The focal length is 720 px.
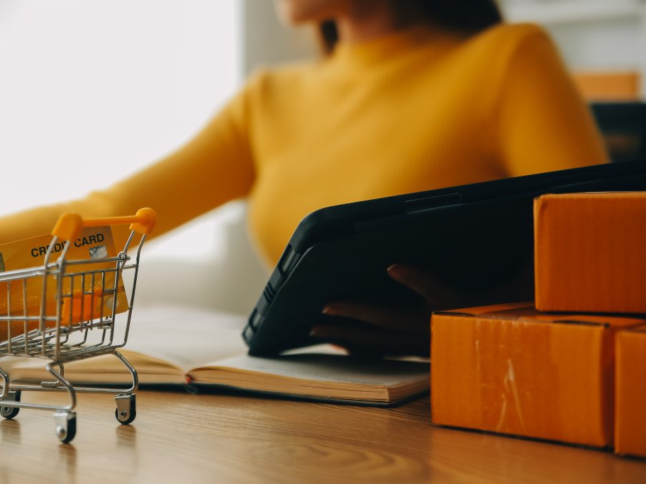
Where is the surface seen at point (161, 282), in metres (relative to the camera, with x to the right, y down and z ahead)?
(-0.58, 0.15, 2.57)

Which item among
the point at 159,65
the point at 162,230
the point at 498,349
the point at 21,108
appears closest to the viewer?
the point at 498,349

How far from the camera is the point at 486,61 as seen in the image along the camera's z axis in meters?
1.08

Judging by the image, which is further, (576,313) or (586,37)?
(586,37)

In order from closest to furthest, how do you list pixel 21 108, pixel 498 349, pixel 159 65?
1. pixel 498 349
2. pixel 21 108
3. pixel 159 65

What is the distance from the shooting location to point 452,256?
63 cm

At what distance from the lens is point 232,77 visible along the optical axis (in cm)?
259

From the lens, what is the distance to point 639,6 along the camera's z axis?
216 centimetres

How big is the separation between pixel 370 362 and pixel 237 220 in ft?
6.64

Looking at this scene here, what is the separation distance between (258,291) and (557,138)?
5.94ft

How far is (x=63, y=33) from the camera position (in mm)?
2077

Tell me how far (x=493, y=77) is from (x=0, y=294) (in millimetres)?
779

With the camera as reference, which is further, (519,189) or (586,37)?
(586,37)

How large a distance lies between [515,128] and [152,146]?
1.54 m

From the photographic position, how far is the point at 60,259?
1.54 feet

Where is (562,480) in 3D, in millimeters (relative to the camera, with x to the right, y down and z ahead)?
(136, 135, 406)

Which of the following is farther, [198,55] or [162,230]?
[198,55]

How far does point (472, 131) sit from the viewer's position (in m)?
1.08

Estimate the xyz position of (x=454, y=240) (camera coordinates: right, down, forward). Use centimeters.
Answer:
(11, 0, 59)

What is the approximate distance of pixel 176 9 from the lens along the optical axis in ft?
7.98

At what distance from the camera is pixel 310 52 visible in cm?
279

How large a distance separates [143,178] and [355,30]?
1.59ft

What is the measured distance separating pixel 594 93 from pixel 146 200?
1.71 metres
